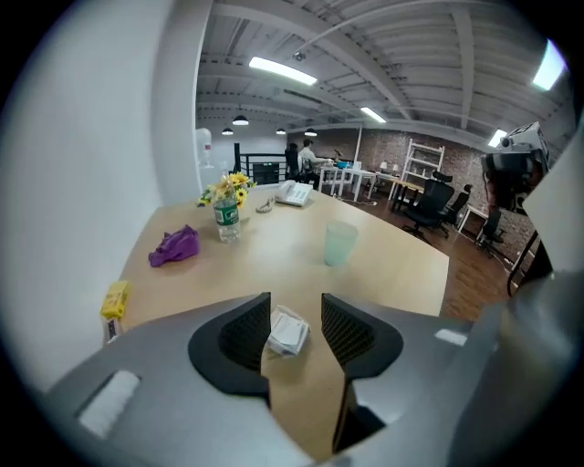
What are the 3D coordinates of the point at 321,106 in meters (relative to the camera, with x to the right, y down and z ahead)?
(0.934, -4.110, 3.585)

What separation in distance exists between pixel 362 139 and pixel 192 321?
596.1cm

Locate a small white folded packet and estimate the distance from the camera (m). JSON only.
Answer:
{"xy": [287, 331], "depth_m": 0.172}

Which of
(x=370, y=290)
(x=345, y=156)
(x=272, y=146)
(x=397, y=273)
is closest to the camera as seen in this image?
(x=370, y=290)

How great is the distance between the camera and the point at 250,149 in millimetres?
5132

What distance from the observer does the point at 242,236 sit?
417mm

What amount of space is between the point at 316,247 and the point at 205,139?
5.834ft

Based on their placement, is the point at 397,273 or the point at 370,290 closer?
the point at 370,290

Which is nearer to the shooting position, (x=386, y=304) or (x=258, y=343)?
(x=258, y=343)

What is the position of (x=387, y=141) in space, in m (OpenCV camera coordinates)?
(3.143, -2.976, 3.610)

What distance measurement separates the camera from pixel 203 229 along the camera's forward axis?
434 millimetres

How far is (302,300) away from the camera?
24.8 cm

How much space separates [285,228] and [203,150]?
1.602 meters

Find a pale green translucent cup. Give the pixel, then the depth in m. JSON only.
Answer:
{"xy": [339, 244], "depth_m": 0.299}

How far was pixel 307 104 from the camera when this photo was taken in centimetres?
346.6

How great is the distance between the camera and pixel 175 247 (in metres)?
0.290

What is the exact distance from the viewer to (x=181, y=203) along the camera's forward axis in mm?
625

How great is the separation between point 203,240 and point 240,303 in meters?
0.392

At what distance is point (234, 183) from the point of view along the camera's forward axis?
42.2 centimetres
